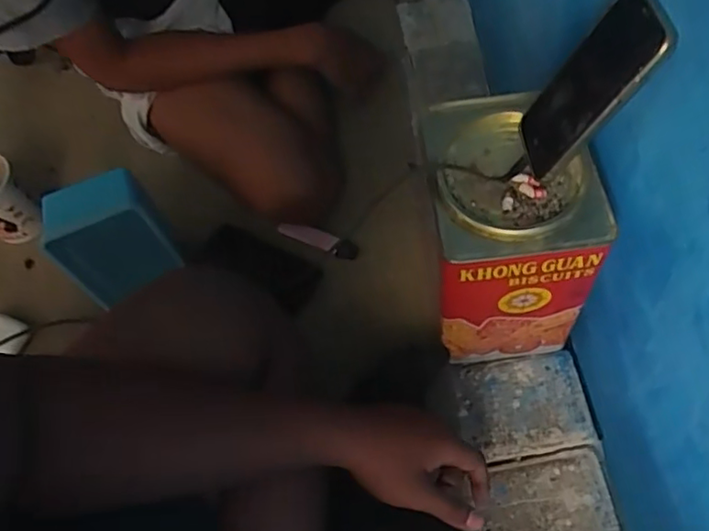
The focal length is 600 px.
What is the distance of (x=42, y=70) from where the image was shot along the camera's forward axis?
0.966 m

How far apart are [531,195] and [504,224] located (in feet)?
0.113

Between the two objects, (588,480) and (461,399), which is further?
(461,399)

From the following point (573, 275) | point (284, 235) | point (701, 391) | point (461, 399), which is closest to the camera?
point (701, 391)

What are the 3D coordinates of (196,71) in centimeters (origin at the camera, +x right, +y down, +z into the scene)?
(-19.7, -24.4, 77.7)

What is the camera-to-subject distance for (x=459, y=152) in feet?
1.724

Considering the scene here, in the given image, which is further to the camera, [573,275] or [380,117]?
[380,117]

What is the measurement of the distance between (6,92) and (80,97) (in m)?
0.131

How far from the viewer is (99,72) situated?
2.618 feet

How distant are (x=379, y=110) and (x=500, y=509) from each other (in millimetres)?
508

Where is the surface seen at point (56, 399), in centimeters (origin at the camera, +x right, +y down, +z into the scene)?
(-20.7, 9.4, 43.6)

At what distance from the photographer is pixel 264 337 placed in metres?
0.577

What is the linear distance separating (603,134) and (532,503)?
363 mm

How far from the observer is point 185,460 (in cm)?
45.8

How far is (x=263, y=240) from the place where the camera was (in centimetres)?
77.1

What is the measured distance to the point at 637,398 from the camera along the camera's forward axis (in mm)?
508

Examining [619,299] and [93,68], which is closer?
[619,299]

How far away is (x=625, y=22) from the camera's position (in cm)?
39.6

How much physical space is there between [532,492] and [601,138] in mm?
352

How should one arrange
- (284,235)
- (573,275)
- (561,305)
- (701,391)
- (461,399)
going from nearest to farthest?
(701,391) < (573,275) < (561,305) < (461,399) < (284,235)

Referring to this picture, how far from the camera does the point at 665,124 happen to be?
1.296 feet

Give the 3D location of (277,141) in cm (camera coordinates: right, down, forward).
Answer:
(-9.7, -15.9, 78.3)

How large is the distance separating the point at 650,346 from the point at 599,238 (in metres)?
0.100
